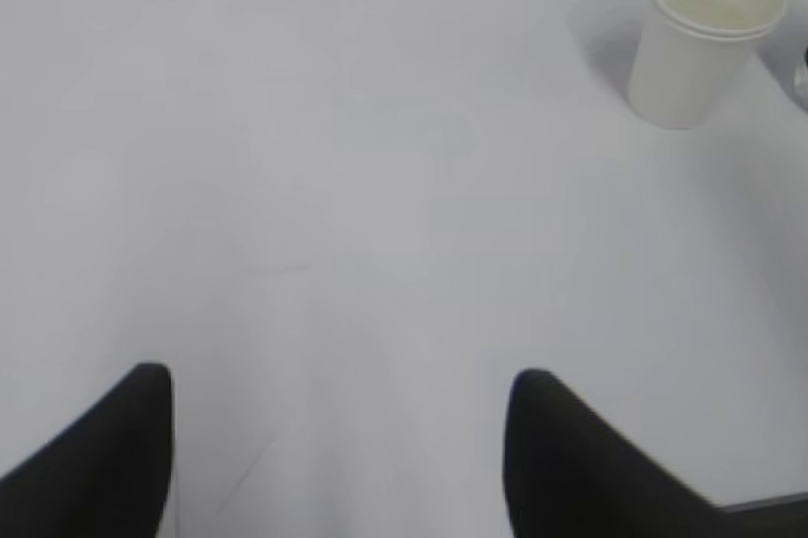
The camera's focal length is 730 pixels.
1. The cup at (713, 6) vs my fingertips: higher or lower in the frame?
higher
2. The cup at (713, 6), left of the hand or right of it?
right
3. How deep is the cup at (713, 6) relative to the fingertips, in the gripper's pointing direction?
about 14.0 in
